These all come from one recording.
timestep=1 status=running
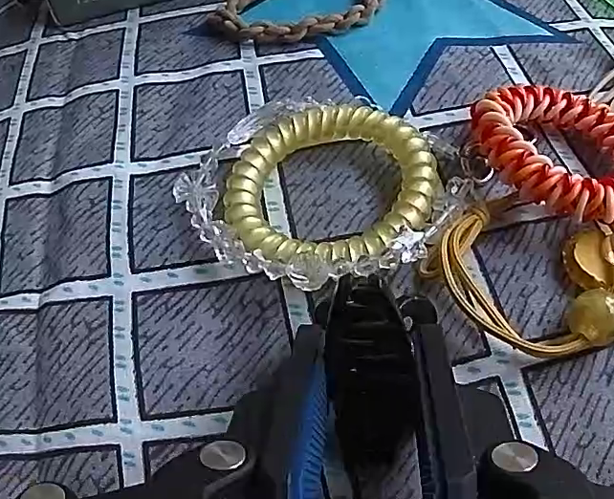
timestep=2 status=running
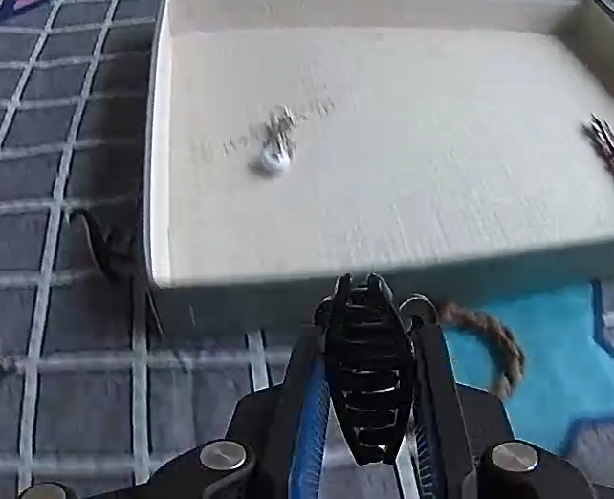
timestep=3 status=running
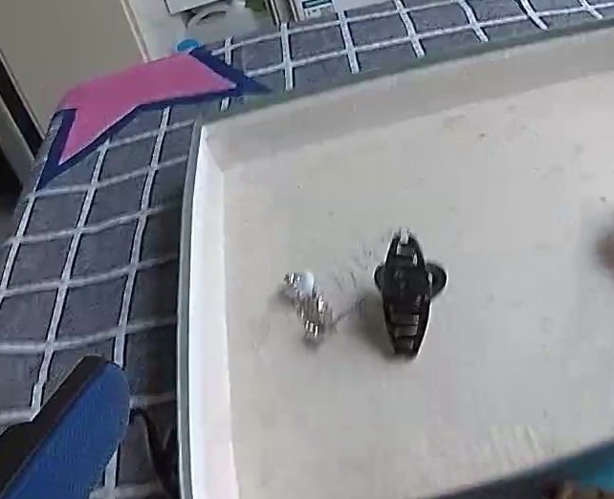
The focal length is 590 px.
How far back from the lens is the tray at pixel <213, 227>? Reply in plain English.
Estimated at 27 cm.
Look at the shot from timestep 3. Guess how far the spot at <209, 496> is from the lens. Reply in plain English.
The spot at <209, 496> sits about 17 cm away.
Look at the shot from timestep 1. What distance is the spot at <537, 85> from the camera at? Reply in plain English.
Approximately 18 cm.
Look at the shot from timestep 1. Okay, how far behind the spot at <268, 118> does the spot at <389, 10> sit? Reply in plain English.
Close to 4 cm.
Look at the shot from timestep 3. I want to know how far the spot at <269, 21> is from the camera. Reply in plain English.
Roughly 124 cm from the viewpoint.
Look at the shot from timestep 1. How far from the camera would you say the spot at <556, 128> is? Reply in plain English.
17 cm or so.
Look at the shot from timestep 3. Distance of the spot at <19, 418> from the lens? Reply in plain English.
Maybe 24 cm.
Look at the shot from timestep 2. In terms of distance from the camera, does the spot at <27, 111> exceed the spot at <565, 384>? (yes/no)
yes
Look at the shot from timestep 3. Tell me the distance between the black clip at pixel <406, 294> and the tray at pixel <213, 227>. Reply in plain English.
Around 11 cm, point to point.
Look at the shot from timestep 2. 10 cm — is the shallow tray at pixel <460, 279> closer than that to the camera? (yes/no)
no
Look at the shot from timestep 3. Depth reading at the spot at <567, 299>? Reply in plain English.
20 cm.
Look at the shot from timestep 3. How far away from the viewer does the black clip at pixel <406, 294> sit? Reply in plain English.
I'd estimate 20 cm.
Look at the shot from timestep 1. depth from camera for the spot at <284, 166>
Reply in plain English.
It's roughly 16 cm from the lens.
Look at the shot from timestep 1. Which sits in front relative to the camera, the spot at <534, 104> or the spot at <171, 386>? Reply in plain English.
The spot at <171, 386> sits closer.
